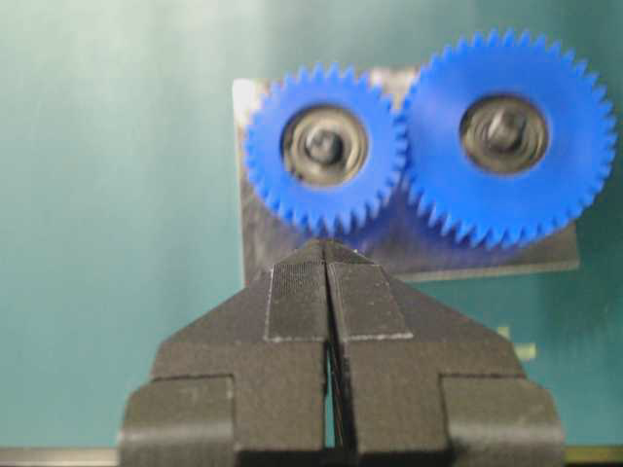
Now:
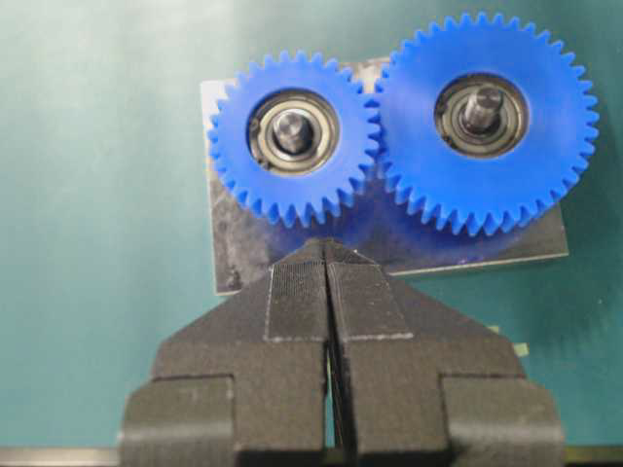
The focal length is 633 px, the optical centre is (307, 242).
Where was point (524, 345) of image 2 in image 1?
[531, 346]
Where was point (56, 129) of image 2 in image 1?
[91, 123]
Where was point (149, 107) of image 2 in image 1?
[181, 105]
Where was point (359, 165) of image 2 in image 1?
[386, 179]
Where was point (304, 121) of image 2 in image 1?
[335, 135]
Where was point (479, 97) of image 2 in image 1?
[503, 117]
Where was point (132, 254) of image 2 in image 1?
[163, 247]
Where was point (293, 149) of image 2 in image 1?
[324, 162]
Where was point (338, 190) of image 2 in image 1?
[365, 203]
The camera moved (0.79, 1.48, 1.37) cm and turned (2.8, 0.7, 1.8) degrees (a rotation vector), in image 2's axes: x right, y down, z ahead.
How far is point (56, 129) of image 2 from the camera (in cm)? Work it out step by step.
Same point in image 1: (91, 123)
Lens distortion: small
Without the rotation = (91, 123) rotated by (-2.8, -0.7, -1.8) degrees = (81, 161)
Shift in y = 161 − 129 = 32 px
Pixels from centre = 161 − 242 = -81 px
Depth = (focal length × move down − pixels from centre × move ahead) ÷ shift = (633 × 1.48 − (-81) × 1.37) ÷ 32 = (936.84 − (-110.97)) ÷ 32 = 1047.81 ÷ 32 = 32.7 cm
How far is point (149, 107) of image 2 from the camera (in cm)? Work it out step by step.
Same point in image 1: (181, 105)
Lens distortion: small
Without the rotation = (181, 105) rotated by (-2.8, -0.7, -1.8) degrees = (170, 141)
Shift in y = 141 − 107 = 34 px
Pixels from centre = 141 − 242 = -101 px
Depth = (focal length × move down − pixels from centre × move ahead) ÷ shift = (633 × 1.48 − (-101) × 1.37) ÷ 34 = (936.84 − (-138.37)) ÷ 34 = 1075.21 ÷ 34 = 31.6 cm
